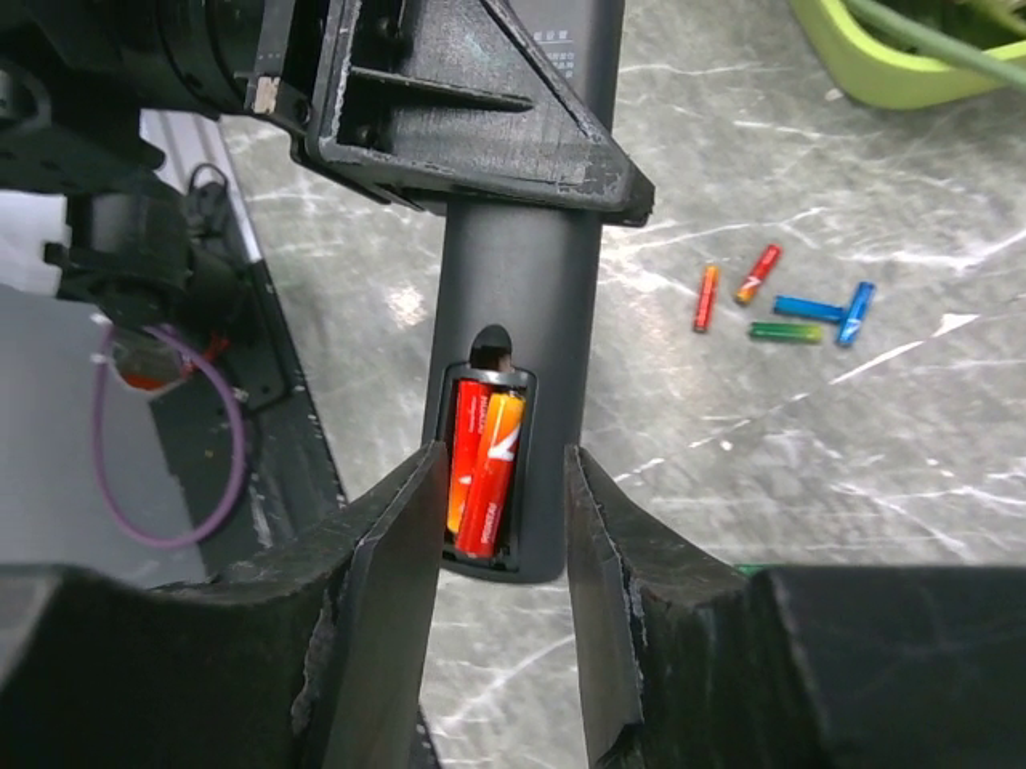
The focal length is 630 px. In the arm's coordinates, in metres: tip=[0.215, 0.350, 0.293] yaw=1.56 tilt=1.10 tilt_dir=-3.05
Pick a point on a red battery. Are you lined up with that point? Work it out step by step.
Red battery: at (497, 455)
Going straight down, the gripper lands at: (522, 466)
Gap right in the image ≈ -0.006 m
Gap up in the image ≈ 0.003 m
Image right, in the arm's axes = (cos(yaw), sin(yaw)) = (cos(1.56), sin(1.56)) = (0.011, 1.000)
Image up, in the arm's axes = (-sin(yaw), cos(yaw)) = (-1.000, 0.011)
Move = gap right × image right + gap up × image up = -0.006 × (0.011, 1.000) + 0.003 × (-1.000, 0.011) = (-0.003, -0.006) m
Target = tip + move = (0.215, 0.350) + (-0.003, -0.006) = (0.212, 0.344) m
Length of the move = √((-0.003)² + (-0.006)²) = 0.007 m
Lined up (within 0.02 m)? 0.007 < 0.02, so yes
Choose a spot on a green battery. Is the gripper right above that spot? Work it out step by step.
Green battery: at (775, 332)
Going straight down, the gripper lands at: (522, 466)
Gap right in the image ≈ 0.113 m
Gap up in the image ≈ 0.105 m
Image right, in the arm's axes = (cos(yaw), sin(yaw)) = (cos(1.56), sin(1.56)) = (0.011, 1.000)
Image up, in the arm's axes = (-sin(yaw), cos(yaw)) = (-1.000, 0.011)
Move = gap right × image right + gap up × image up = 0.113 × (0.011, 1.000) + 0.105 × (-1.000, 0.011) = (-0.104, 0.114) m
Target = tip + move = (0.215, 0.350) + (-0.104, 0.114) = (0.111, 0.464) m
Length of the move = √((-0.104)² + 0.114²) = 0.154 m
Lined up (within 0.02 m)? 0.154 ≥ 0.02, so no
